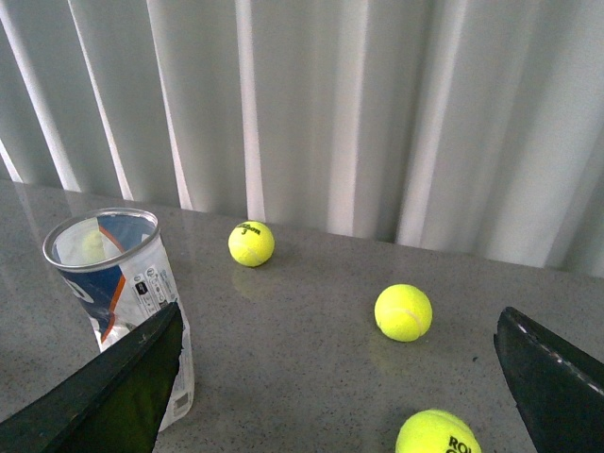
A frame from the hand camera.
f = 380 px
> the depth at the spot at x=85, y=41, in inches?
23.0 inches
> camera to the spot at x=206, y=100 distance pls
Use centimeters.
62.0 centimeters
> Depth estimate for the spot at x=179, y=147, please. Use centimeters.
64.5 centimeters
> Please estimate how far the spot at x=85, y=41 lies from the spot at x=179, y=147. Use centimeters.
21.1 centimeters
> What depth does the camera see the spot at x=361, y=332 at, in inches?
18.5 inches
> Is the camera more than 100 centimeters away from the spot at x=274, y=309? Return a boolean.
false
